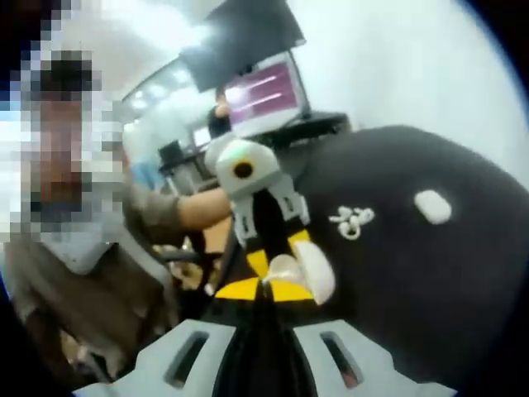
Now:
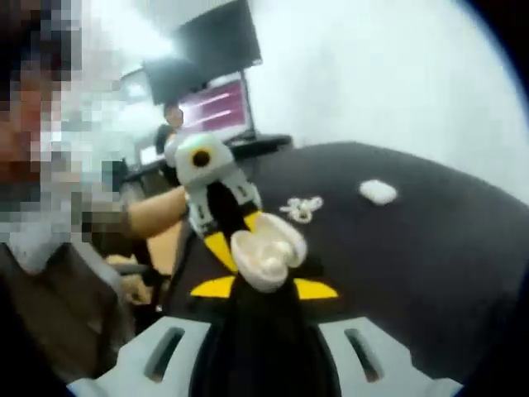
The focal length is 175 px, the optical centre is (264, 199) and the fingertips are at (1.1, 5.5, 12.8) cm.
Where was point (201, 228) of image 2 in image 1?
[244, 242]
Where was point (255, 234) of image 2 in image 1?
[296, 262]
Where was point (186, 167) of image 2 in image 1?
[228, 178]
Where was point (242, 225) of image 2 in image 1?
[285, 246]
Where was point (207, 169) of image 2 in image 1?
[251, 179]
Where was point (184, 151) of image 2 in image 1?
[225, 163]
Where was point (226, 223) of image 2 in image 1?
[270, 242]
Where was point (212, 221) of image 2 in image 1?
[256, 236]
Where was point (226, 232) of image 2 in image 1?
[269, 252]
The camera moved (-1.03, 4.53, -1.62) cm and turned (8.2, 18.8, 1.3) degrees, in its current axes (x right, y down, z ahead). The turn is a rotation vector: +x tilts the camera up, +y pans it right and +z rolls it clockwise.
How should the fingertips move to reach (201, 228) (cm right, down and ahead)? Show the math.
Match in image 1: (244, 242)
Lens distortion: small
With the camera's turn undone = (244, 242) rotated by (-8.2, -18.8, -1.3) degrees = (180, 277)
Disparity in y = 277 - 228 = 49 px
Pixels from centre = 277 - 199 = 78 px
Depth = (focal length * move down - pixels from centre * move ahead) / disparity = (175 * 4.53 - 78 * (-1.62)) / 49 = (792.75 - (-126.36)) / 49 = 919.11 / 49 = 18.8 cm
Right of the camera ≈ -7.1 cm
Down from the camera ≈ 3.3 cm
From the fingertips = (right, down, depth) - fingertips = (-7.1, 3.3, 18.8) - (1.1, 5.5, 12.8) = (-8.2, -2.2, 6.0) cm
Would closing now pinch that exact spot? no
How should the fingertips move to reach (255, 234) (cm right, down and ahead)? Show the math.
Match in image 1: (296, 262)
Lens distortion: small
With the camera's turn undone = (296, 262) rotated by (-8.2, -18.8, -1.3) degrees = (240, 291)
Disparity in y = 291 - 234 = 57 px
Pixels from centre = 291 - 199 = 92 px
Depth = (focal length * move down - pixels from centre * move ahead) / disparity = (175 * 4.53 - 92 * (-1.62)) / 57 = (792.75 - (-149.04)) / 57 = 941.79 / 57 = 16.5 cm
Right of the camera = (x - centre x) * depth / focal length = (255 - 264) * 16.5 / 175 = -0.8 cm
Down from the camera = (y - centre y) * depth / focal length = (234 - 199) * 16.5 / 175 = 3.3 cm
From the fingertips = (right, down, depth) - fingertips = (-0.8, 3.3, 16.5) - (1.1, 5.5, 12.8) = (-1.9, -2.2, 3.7) cm
Would closing now pinch that exact spot? no
